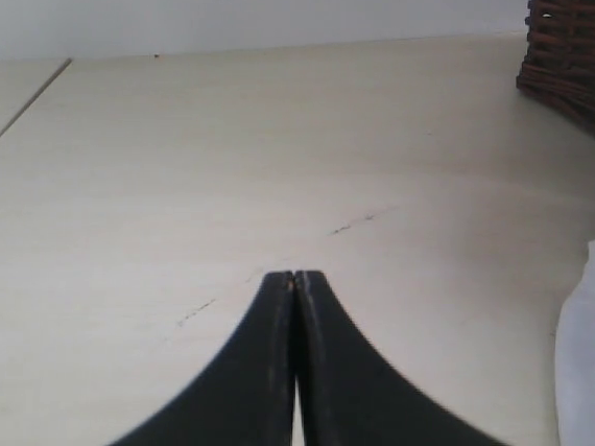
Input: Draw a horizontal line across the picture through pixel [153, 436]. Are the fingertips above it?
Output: yes
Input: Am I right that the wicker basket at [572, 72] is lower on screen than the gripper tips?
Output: no
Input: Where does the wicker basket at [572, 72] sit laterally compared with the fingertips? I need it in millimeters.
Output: 241 mm to the right
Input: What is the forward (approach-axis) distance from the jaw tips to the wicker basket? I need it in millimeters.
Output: around 343 mm
